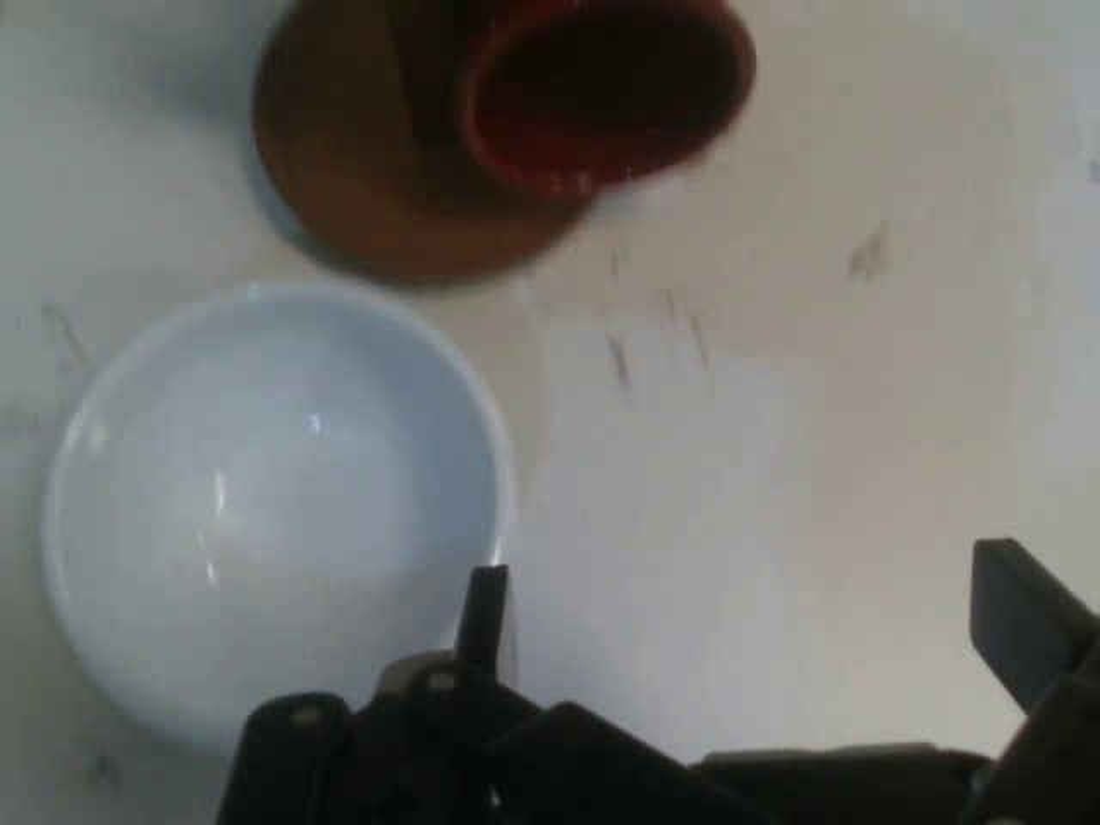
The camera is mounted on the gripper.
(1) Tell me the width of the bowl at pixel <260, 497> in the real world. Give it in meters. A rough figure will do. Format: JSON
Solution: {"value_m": 0.15}
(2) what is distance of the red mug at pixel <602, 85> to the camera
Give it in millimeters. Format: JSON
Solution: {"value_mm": 388}
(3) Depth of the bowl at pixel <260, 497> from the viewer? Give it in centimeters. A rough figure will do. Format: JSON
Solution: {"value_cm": 38}
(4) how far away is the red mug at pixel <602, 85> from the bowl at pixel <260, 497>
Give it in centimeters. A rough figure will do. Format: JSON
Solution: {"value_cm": 20}
